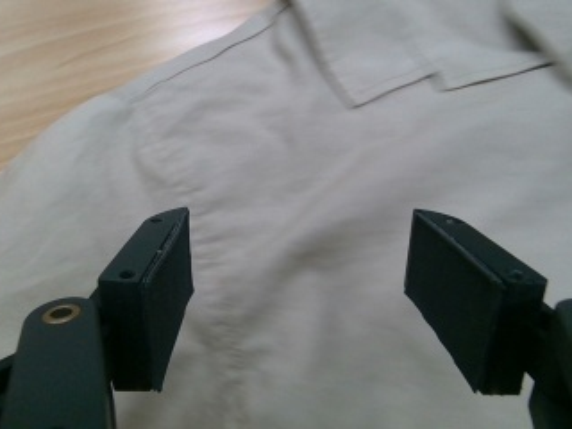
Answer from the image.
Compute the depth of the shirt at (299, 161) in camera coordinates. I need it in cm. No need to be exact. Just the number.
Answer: 16
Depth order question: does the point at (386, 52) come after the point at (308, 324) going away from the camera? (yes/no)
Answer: yes
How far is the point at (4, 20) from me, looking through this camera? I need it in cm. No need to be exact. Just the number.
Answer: 20
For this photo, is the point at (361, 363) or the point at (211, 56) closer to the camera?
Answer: point at (361, 363)
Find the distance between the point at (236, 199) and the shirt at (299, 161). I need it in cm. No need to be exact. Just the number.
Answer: 3
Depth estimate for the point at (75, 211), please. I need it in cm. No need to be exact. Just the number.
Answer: 14
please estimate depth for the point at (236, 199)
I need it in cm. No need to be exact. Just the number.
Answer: 15
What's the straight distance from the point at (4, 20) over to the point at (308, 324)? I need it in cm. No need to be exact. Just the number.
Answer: 22
